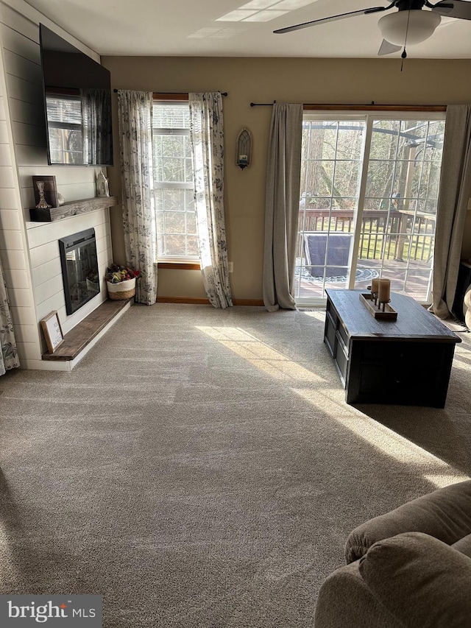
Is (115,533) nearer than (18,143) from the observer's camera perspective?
Yes

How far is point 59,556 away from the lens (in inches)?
70.5

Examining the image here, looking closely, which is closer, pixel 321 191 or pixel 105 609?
pixel 105 609

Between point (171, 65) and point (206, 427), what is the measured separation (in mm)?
3736

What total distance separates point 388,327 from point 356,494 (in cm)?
125

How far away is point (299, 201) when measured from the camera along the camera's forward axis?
4.80 m

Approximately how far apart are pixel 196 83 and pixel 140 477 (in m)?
3.95

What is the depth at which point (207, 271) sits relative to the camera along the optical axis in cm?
498

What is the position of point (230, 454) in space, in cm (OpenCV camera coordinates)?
(-3, 81, 248)

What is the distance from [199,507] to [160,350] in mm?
1957

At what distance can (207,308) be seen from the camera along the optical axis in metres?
5.05

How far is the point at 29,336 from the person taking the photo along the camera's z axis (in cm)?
338

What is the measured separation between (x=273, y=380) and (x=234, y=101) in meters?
3.01

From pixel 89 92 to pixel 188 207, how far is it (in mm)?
1583

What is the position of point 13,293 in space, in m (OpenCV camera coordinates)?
(-1.68, -0.16, 3.28)

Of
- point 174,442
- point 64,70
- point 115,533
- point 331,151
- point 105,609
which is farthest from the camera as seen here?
point 331,151

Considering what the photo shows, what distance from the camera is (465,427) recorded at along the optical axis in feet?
9.14

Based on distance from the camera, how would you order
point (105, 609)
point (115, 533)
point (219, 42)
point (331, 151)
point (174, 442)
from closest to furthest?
point (105, 609)
point (115, 533)
point (174, 442)
point (219, 42)
point (331, 151)

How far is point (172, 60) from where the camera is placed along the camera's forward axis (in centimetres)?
445

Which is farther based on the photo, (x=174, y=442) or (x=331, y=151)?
(x=331, y=151)

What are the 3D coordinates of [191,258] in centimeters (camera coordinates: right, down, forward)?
(-52, -66, 514)

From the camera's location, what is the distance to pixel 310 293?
5.25 metres

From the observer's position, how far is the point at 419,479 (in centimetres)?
229
